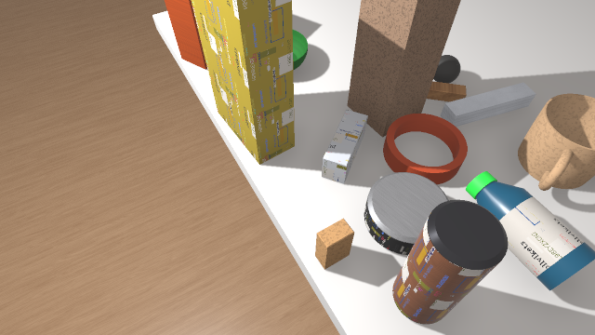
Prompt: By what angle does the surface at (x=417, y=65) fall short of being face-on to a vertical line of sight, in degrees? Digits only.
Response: 90

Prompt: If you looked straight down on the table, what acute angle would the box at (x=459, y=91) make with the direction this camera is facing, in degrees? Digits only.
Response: 77

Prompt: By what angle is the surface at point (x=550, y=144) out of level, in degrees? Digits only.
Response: 89

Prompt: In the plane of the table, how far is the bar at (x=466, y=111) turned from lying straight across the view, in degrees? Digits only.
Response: 19

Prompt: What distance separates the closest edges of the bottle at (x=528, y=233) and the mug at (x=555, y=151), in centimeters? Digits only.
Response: 2.4

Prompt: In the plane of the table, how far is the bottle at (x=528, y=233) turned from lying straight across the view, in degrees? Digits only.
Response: 60

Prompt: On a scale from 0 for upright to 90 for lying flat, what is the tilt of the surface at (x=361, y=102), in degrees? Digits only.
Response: 0

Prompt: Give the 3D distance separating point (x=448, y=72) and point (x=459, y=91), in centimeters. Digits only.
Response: 3.1

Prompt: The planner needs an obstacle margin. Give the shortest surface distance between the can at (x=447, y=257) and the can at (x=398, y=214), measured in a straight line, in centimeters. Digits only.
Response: 1.4

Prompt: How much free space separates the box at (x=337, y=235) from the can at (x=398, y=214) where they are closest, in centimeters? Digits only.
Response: 3.1

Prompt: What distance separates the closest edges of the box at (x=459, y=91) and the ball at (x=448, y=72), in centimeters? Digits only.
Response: 0.5

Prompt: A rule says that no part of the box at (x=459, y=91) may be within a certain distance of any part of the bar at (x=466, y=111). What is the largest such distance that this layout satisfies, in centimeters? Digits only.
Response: 0.9

